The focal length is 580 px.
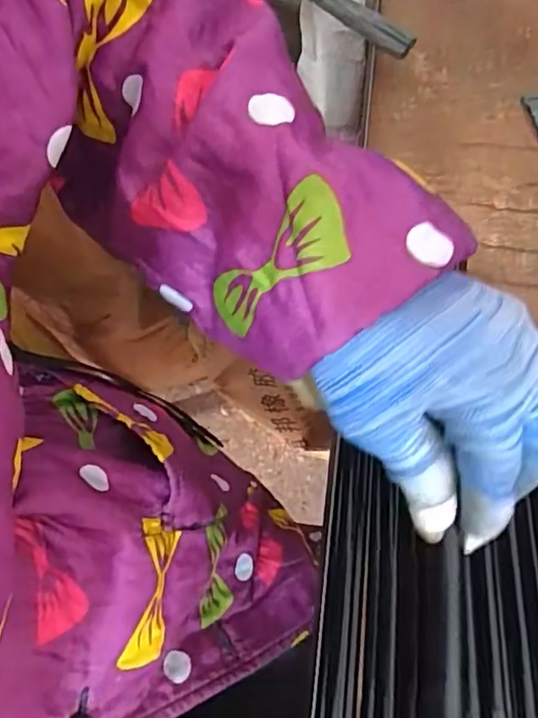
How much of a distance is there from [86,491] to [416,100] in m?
0.321

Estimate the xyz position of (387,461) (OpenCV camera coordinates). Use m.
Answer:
(0.043, 0.036, 0.209)

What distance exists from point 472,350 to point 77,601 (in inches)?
8.80

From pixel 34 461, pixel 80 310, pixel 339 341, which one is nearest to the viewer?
pixel 339 341

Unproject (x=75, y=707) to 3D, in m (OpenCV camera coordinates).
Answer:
(-0.087, 0.157, 0.273)

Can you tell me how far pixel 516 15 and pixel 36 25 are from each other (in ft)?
1.161

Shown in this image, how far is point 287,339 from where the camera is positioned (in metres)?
0.200

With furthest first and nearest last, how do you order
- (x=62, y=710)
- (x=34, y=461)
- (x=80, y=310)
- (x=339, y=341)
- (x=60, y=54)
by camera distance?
1. (x=80, y=310)
2. (x=34, y=461)
3. (x=62, y=710)
4. (x=60, y=54)
5. (x=339, y=341)

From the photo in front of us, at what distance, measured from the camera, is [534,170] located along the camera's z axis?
353 millimetres

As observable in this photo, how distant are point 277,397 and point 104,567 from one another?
424 millimetres

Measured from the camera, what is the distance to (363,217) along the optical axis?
190 mm

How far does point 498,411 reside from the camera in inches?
7.03

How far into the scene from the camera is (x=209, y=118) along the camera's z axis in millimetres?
199

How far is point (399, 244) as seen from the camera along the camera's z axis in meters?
0.186

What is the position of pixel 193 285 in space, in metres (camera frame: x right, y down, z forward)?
(-0.031, -0.031, 0.239)

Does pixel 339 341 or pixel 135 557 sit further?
pixel 135 557

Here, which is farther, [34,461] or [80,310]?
[80,310]

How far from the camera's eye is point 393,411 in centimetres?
19.2

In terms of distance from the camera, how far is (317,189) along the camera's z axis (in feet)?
0.619

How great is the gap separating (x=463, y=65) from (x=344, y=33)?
0.304ft

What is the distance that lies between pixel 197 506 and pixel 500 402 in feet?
0.712

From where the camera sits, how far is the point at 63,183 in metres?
0.293

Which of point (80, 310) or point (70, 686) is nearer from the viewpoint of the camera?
point (70, 686)
